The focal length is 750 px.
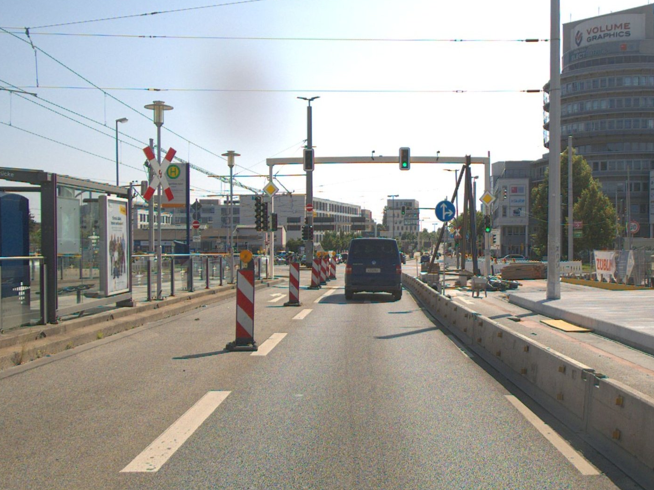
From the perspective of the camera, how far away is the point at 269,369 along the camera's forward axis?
981 centimetres

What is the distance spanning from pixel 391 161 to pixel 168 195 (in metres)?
16.7

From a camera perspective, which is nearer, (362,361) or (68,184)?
(362,361)

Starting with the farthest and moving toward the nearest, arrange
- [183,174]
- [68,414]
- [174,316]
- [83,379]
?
[183,174] > [174,316] > [83,379] > [68,414]

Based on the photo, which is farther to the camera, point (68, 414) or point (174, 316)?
point (174, 316)

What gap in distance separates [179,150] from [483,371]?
1115cm

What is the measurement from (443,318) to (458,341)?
4.08m

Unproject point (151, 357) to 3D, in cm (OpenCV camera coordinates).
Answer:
(-248, 153, 1089)

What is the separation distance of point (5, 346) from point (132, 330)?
4.21 meters

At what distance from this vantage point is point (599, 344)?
42.8 feet

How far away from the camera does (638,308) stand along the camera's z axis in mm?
17135

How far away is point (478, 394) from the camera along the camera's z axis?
797 centimetres

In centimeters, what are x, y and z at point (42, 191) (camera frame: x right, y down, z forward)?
(-454, -81, 1239)

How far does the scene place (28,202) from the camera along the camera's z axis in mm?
12117

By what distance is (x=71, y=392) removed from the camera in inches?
322

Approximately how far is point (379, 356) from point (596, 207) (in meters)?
69.7

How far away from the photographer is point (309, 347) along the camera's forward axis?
12.0 metres

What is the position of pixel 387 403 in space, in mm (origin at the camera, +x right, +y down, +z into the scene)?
(610, 1509, 7518)

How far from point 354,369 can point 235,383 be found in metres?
1.77

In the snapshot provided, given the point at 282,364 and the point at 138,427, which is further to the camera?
the point at 282,364

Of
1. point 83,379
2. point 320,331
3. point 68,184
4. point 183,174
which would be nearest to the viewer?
point 83,379

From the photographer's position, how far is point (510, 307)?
871 inches

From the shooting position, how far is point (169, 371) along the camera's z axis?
31.4 feet
